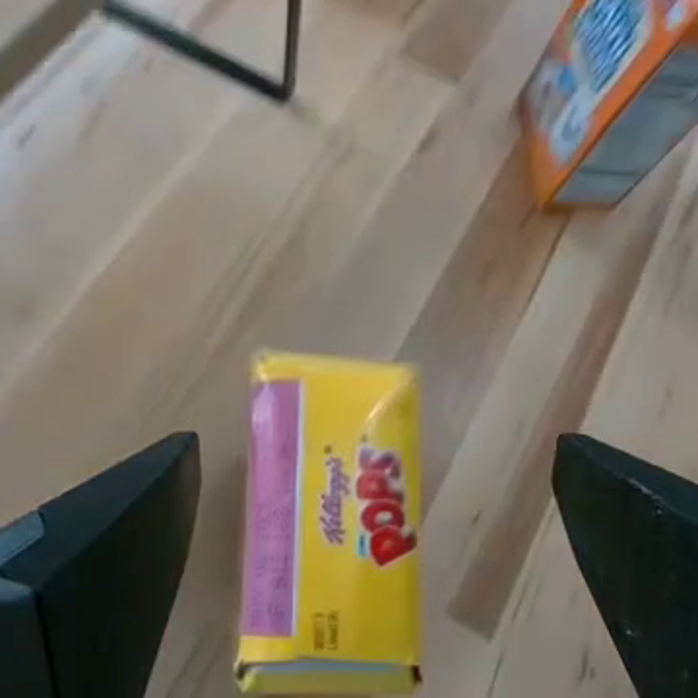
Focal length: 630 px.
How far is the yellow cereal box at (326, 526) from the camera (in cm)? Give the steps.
Physical size ≈ 3.7 cm
Endpoints: (247, 522), (418, 531)
Size in pixels = sqrt((418 - 247)^2 + (531 - 522)^2) = 171 px
Distance = focal length * physical size / size in pixels = 630 * 3.7 / 171 = 13.6 cm
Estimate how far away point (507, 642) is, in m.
0.250
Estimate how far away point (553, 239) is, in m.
0.320
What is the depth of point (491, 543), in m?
0.263
